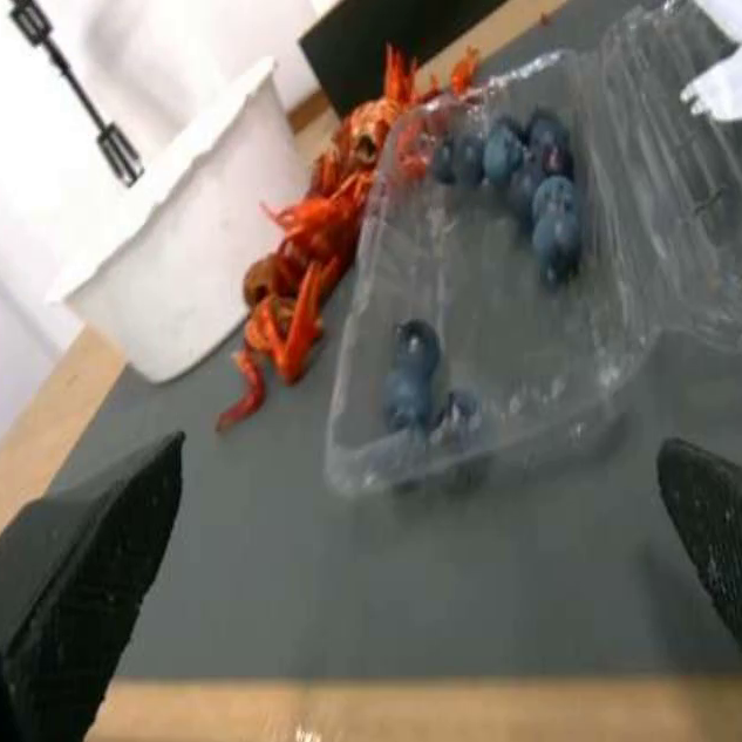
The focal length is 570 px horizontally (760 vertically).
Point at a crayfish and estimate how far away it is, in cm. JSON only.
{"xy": [312, 224], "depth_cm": 34.8}
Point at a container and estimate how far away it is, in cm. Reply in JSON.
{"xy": [156, 279], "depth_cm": 39.1}
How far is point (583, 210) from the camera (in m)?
0.24
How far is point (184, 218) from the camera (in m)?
0.38
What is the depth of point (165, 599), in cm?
27.7
